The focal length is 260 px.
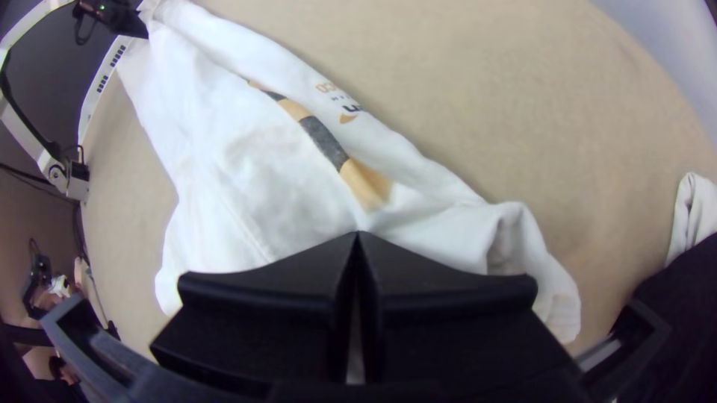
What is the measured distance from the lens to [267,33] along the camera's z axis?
20.8 centimetres

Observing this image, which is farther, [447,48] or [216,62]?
[216,62]

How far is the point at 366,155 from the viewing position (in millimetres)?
137

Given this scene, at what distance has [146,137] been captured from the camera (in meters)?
0.239

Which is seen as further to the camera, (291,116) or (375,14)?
(375,14)

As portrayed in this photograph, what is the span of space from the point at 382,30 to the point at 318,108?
82mm

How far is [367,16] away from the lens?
0.179 meters

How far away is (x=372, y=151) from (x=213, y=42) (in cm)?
21.1

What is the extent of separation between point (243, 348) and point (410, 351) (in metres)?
0.028

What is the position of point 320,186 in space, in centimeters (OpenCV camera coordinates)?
(-2.1, 0.9, 13.7)

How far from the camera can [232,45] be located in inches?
7.64

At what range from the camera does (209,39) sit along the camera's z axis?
21.2 centimetres

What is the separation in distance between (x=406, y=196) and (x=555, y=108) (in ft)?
0.375

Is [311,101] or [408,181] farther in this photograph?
[311,101]

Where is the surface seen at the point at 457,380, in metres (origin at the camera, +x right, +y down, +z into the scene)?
(0.014, 0.031, 0.026)

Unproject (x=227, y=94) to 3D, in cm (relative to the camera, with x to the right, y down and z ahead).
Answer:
(-10.1, -5.9, 17.2)

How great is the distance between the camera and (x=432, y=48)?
15.7cm

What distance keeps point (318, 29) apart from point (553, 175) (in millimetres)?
203

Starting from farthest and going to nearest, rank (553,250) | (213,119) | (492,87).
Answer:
(213,119), (492,87), (553,250)

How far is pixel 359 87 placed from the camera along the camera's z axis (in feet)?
0.538

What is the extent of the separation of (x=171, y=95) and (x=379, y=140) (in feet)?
0.683

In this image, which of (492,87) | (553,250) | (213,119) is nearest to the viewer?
(553,250)

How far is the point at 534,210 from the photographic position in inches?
4.64
